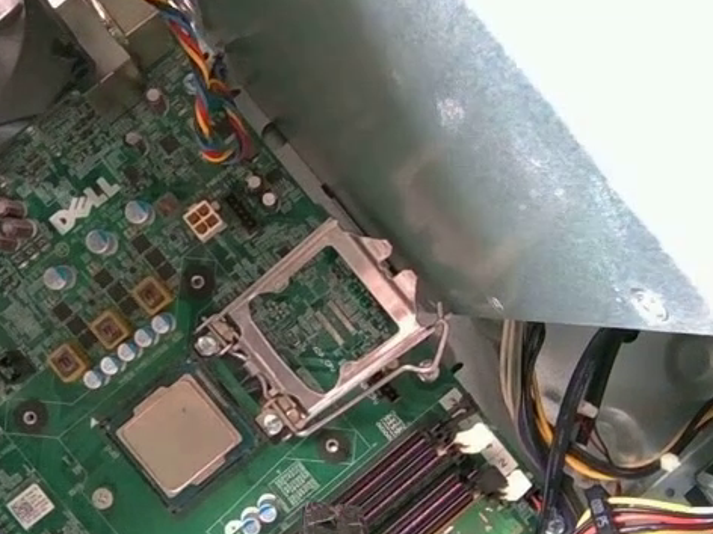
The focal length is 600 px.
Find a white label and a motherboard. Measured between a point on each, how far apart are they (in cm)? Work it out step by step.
White label: pixel (32, 504), depth ≈ 20.8 cm
Motherboard: pixel (55, 421), depth ≈ 21.0 cm
Difference in the image plane ≈ 3.0 cm
Depth difference = 21.0 - 20.8 = 0.2 cm
Distance = √(difference in the image plane² + depth difference²) = √(3.0² + 0.2²) = 3.0 cm
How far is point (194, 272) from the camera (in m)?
0.213
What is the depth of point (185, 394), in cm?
20.5
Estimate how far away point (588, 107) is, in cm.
7.4
